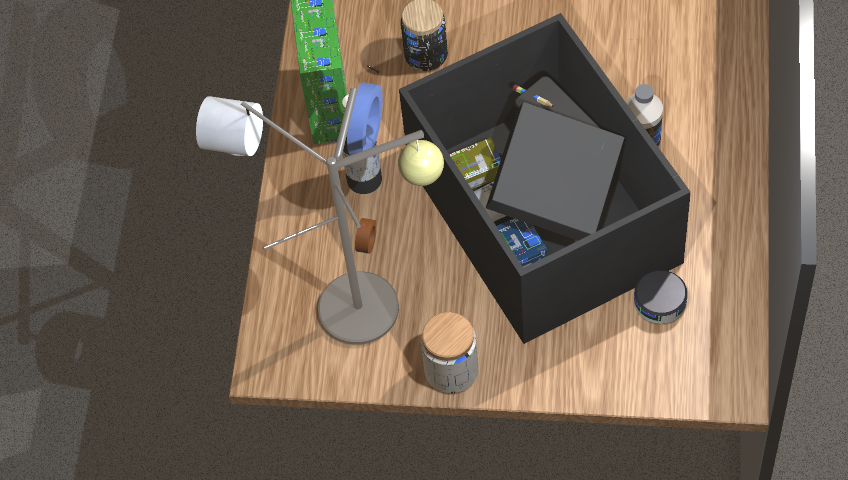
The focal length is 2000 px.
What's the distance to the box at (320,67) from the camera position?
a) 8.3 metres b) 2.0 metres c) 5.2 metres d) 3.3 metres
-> d
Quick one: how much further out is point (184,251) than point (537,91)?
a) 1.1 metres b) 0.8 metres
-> b
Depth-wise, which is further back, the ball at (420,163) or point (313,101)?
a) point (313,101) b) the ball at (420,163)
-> a
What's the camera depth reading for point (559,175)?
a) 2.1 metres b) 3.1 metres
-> b
